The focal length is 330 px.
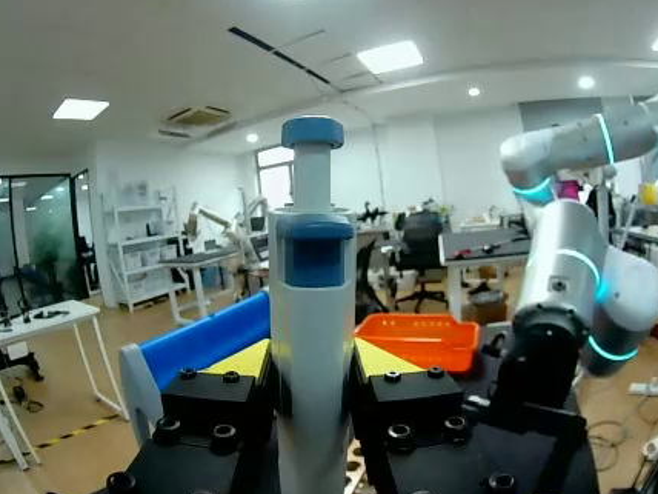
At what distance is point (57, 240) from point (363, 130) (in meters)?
5.86

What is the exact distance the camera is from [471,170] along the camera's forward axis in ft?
16.20

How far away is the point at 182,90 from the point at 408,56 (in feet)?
8.09

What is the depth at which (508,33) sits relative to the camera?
7.679 ft

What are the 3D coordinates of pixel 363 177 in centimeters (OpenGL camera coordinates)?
(62.4, 122.4, -571.7)

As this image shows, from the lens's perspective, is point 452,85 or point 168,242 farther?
point 168,242

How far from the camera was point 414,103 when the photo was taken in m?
4.51

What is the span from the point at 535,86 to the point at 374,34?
2925mm

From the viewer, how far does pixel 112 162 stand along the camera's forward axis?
4.01 m

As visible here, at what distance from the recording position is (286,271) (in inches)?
3.13

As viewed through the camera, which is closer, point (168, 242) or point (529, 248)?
point (529, 248)

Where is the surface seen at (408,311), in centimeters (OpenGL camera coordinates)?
(79.5, -65.4, -318.0)

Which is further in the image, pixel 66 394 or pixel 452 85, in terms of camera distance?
pixel 452 85

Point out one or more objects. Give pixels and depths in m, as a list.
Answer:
- pipette (312, 253): 0.079 m

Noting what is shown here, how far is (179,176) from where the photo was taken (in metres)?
5.10

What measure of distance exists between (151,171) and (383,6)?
425.9 centimetres

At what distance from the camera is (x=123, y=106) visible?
3.02 m

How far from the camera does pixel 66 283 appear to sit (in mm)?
4356
